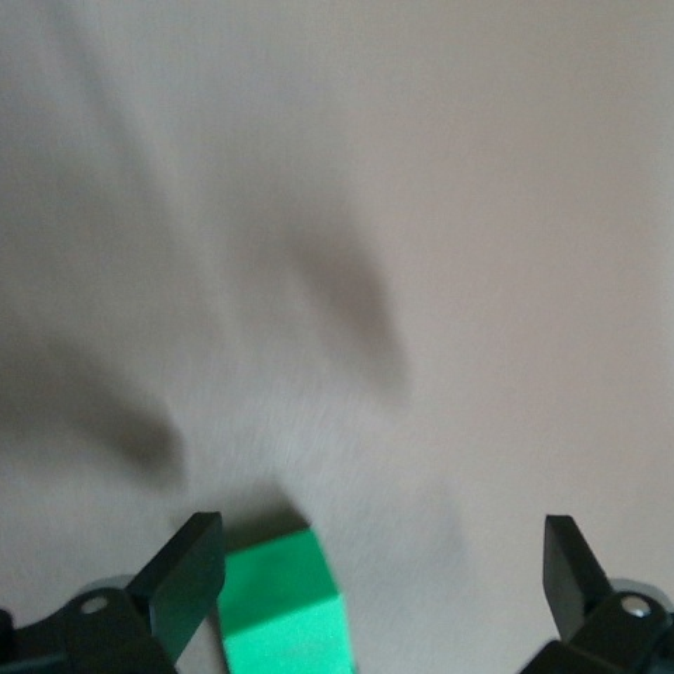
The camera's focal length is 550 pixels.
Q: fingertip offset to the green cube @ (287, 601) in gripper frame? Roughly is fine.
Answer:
1 in to the left; 1 in down; 0 in back
